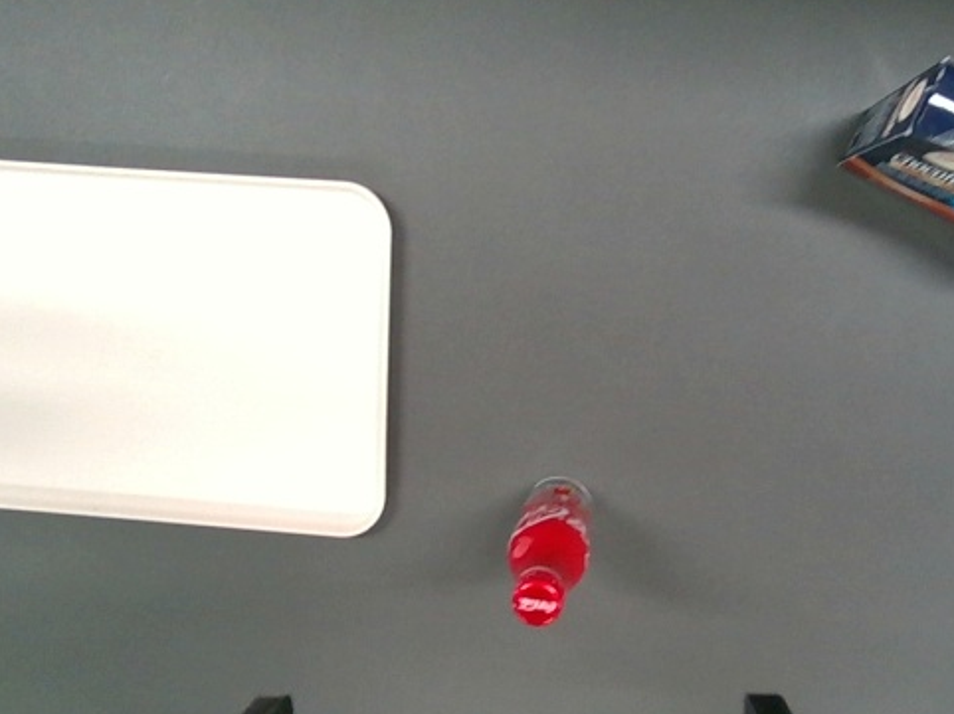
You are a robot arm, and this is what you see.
| tool tip to the red bottle along axis (inches) | 11.9 |
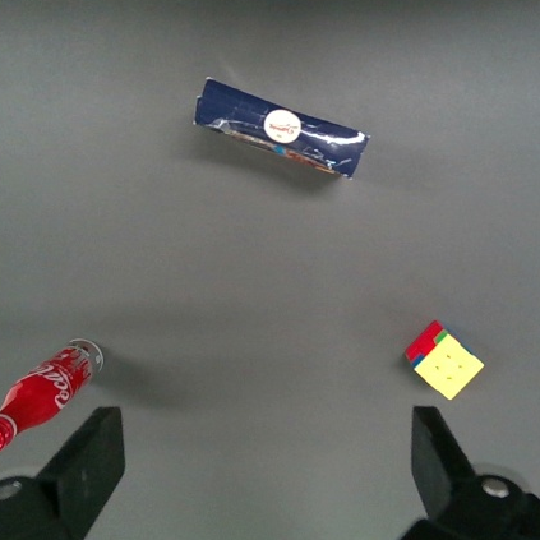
| tool tip to the bottle along axis (inches) | 12.3 |
